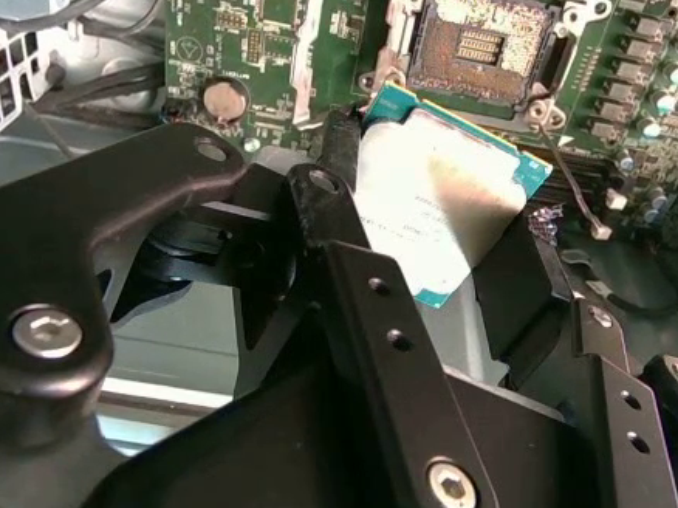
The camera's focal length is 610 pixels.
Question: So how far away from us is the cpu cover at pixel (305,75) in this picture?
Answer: Roughly 29.0 cm from the viewpoint.

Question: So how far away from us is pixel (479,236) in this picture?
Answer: Roughly 14.7 cm from the viewpoint.

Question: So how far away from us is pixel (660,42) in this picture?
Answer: Roughly 26.2 cm from the viewpoint.

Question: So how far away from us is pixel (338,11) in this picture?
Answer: Roughly 27.0 cm from the viewpoint.

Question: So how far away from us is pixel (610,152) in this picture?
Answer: Roughly 29.9 cm from the viewpoint.

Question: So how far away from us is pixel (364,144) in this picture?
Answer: Roughly 13.5 cm from the viewpoint.

